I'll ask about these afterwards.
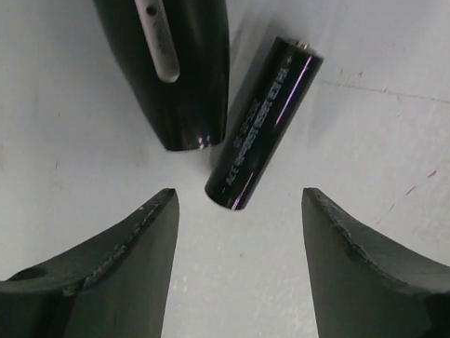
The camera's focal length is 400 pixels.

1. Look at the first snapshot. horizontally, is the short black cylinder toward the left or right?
Right
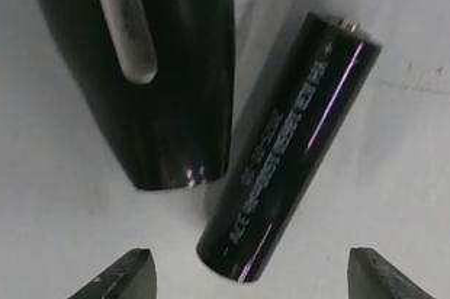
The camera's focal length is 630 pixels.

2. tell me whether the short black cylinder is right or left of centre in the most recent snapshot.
Right
